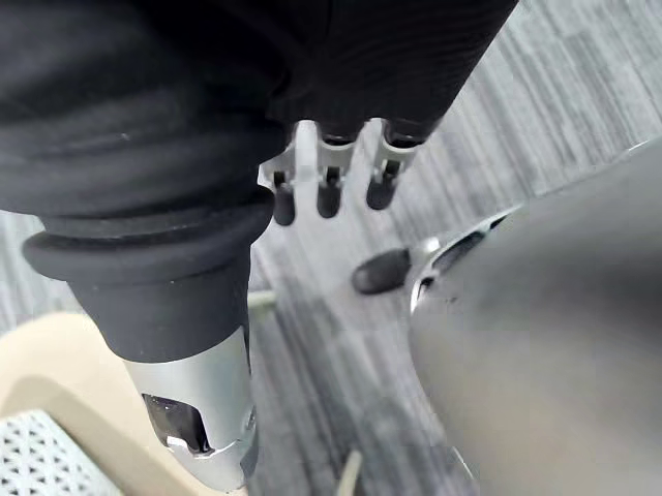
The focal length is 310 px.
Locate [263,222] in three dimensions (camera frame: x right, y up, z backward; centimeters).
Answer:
(-1.2, 0.8, -6.2)

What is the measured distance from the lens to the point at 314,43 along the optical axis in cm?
5.0

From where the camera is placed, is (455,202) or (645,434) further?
(455,202)

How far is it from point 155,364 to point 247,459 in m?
0.046

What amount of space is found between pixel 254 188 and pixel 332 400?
60.0 centimetres

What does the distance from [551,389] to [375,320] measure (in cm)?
48.5

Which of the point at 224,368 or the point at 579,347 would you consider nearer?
the point at 224,368

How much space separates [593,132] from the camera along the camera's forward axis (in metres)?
0.521

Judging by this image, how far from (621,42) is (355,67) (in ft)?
2.501

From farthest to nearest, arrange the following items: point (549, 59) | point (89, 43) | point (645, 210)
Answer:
point (549, 59)
point (645, 210)
point (89, 43)

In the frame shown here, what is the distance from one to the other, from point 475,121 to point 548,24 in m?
0.212

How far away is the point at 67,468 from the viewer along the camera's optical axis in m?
0.224

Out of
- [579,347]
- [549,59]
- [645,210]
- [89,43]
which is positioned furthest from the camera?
[549,59]

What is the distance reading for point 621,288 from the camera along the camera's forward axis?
0.211 feet

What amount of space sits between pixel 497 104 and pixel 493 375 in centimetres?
59.4

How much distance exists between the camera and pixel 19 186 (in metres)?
0.041

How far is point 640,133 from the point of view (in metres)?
0.505

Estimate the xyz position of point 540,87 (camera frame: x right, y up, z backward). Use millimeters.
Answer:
(381, 303, -542)

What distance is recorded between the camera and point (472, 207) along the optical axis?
552mm

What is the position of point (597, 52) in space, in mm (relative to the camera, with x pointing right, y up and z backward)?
(474, 360, -525)

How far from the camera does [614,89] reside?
51.7cm

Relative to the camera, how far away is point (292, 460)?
1.990ft

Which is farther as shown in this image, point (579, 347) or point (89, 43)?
point (579, 347)
